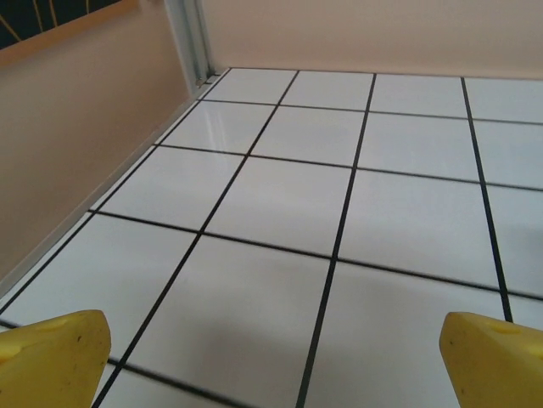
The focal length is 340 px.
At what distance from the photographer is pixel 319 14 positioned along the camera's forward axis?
42.6 cm

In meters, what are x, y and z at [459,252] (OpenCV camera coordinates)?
(0.124, 0.031, 0.218)

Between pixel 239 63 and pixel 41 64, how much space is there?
0.876ft

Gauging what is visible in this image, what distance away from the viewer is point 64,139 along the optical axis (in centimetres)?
31.5

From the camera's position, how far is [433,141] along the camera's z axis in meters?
0.308

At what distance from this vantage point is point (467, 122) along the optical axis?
1.071 feet

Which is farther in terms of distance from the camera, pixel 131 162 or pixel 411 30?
pixel 411 30

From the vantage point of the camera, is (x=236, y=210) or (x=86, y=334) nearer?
(x=86, y=334)

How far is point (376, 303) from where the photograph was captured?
0.647ft

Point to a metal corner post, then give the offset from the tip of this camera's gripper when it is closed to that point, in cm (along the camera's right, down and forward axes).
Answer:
(191, 43), offset (-11.1, -26.1, 37.3)

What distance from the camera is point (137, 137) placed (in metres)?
0.410

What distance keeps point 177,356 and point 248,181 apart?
0.152 m

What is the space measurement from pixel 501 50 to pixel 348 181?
0.277 m

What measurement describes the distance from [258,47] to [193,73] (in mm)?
100

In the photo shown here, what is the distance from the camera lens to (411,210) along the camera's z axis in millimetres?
249

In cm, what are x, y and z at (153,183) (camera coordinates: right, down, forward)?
(-10.5, -2.1, 30.2)

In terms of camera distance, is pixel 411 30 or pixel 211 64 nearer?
pixel 411 30

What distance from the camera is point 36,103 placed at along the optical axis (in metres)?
0.288

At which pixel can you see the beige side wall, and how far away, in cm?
(76,127), 32.6 cm
